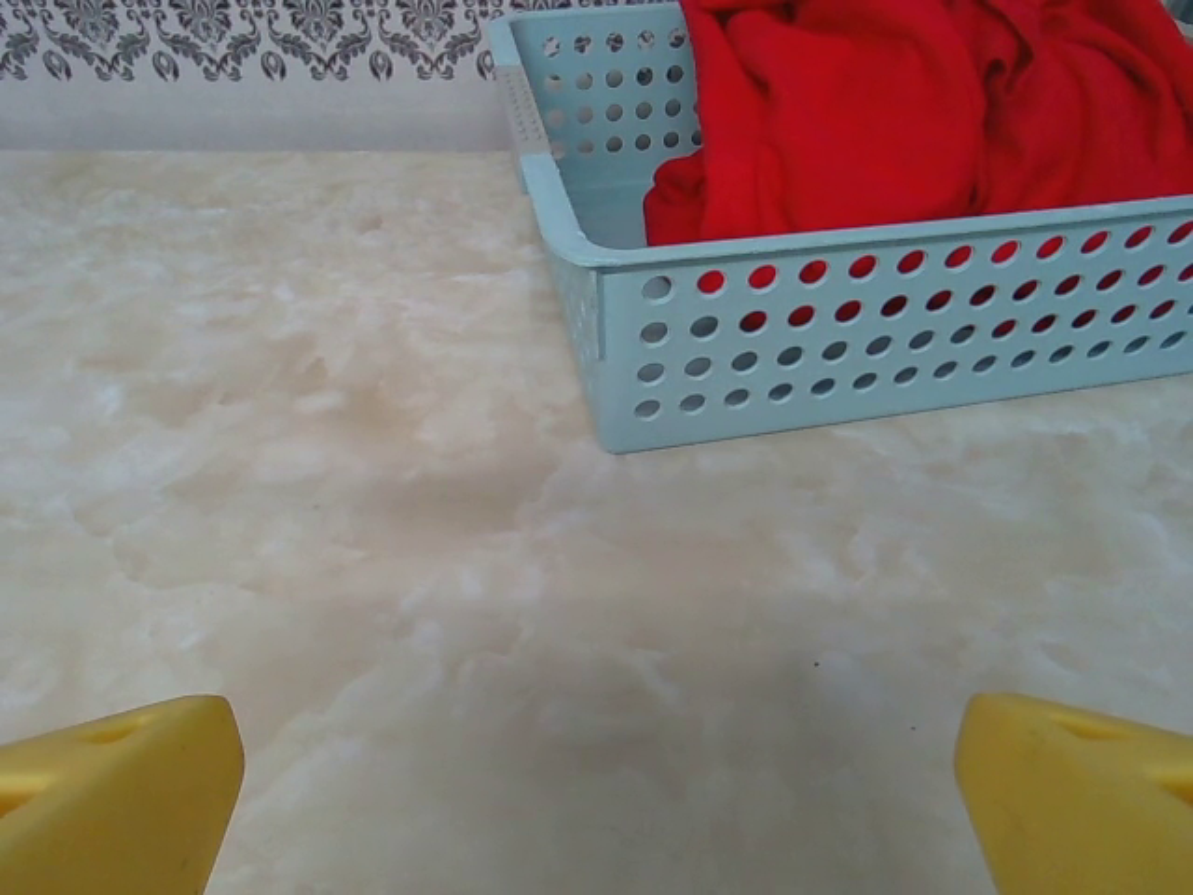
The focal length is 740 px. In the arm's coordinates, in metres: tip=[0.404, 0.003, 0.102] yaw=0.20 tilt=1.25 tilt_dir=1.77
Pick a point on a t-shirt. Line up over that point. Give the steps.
T-shirt: at (877, 103)
Spot straight below the gripper: below the image
Gap right in the image ≈ 0.097 m
Gap up in the image ≈ 0.215 m
Image right, in the arm's axes = (cos(yaw), sin(yaw)) = (cos(0.20), sin(0.20)) = (0.980, 0.199)
Image up, in the arm's axes = (-sin(yaw), cos(yaw)) = (-0.199, 0.980)
Move = gap right × image right + gap up × image up = 0.097 × (0.980, 0.199) + 0.215 × (-0.199, 0.980) = (0.052, 0.230) m
Goal = tip + move = (0.404, 0.003) + (0.052, 0.230) = (0.456, 0.233) m
Length of the move = √(0.052² + 0.230²) = 0.236 m
Lined up to begin with (within 0.02 m)? 0.236 ≥ 0.02, so no
